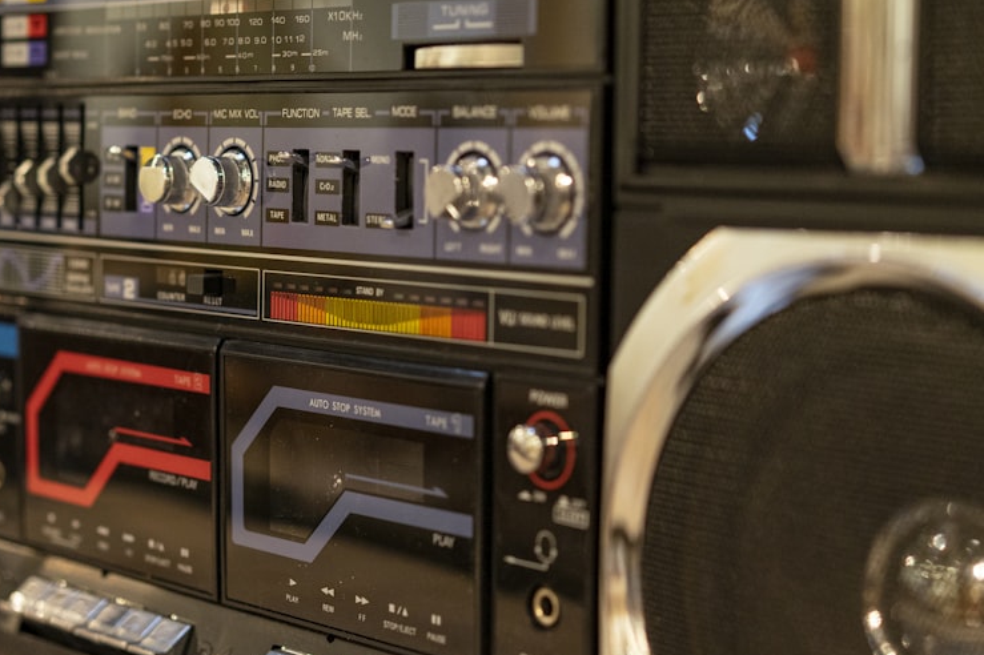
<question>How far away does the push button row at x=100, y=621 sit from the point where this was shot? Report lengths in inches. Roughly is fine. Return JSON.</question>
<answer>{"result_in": 38}</answer>
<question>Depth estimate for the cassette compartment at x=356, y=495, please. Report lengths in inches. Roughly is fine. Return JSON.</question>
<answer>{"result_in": 34}</answer>
